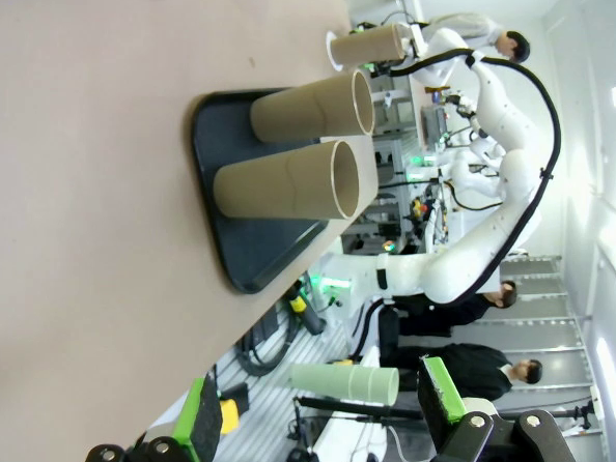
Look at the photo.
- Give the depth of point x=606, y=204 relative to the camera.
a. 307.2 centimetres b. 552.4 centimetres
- a
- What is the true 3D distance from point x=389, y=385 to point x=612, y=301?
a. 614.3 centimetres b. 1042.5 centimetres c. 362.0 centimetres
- c
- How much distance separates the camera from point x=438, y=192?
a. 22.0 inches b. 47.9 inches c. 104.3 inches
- c
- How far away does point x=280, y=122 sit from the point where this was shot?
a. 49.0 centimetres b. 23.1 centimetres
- a
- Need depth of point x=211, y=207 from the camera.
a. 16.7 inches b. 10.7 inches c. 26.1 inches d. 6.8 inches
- a
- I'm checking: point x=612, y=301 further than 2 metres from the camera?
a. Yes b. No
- a
